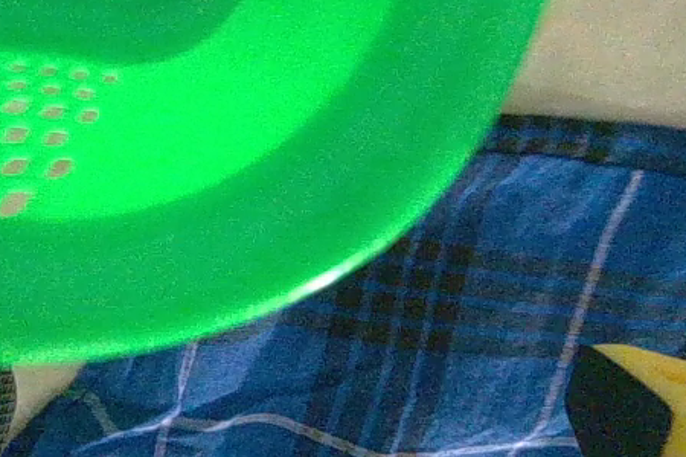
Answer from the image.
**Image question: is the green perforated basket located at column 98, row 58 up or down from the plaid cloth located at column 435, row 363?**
up

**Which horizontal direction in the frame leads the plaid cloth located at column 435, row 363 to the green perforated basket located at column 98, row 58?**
left

